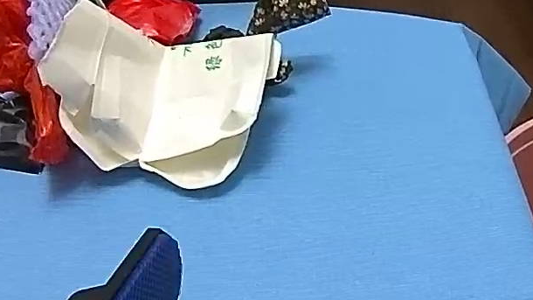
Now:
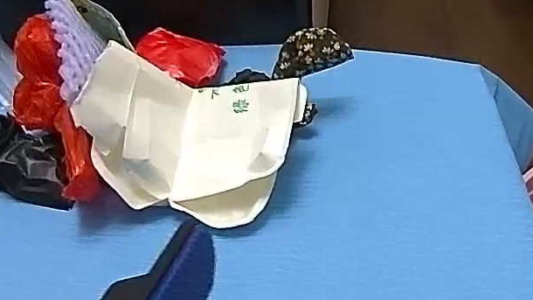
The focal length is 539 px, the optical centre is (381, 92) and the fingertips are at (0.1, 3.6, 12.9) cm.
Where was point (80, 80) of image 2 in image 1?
[48, 38]
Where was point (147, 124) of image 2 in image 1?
[117, 82]
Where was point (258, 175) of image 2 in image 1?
[230, 133]
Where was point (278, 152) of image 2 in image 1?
[250, 110]
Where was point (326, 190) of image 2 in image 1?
[302, 149]
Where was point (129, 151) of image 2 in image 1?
[98, 110]
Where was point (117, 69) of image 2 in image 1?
[87, 26]
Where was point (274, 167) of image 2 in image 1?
[247, 125]
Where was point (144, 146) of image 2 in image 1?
[114, 105]
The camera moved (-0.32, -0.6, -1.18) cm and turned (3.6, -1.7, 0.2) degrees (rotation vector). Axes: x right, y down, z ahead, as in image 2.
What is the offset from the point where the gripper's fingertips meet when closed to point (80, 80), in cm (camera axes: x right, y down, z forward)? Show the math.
Same point in image 1: (48, 38)
Lens distortion: too large to triangulate
Depth by eye ≈ 26.7 cm
Right of the camera ≈ -16.8 cm
Down from the camera ≈ -0.6 cm
From the fingertips = (right, down, depth) − fingertips = (-16.8, -0.6, 26.7) − (0.1, 3.6, 12.9) = (-16.9, -4.2, 13.8) cm
If I closed now, would that point be between the fingertips? no
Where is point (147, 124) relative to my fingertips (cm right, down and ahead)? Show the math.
Same point in image 1: (117, 82)
Lens distortion: too large to triangulate
Depth by eye ≈ 28.9 cm
Right of the camera ≈ -13.5 cm
Down from the camera ≈ 1.9 cm
From the fingertips = (right, down, depth) − fingertips = (-13.5, 1.9, 28.9) − (0.1, 3.6, 12.9) = (-13.6, -1.7, 16.0) cm
If I closed now, would that point be between the fingertips? no
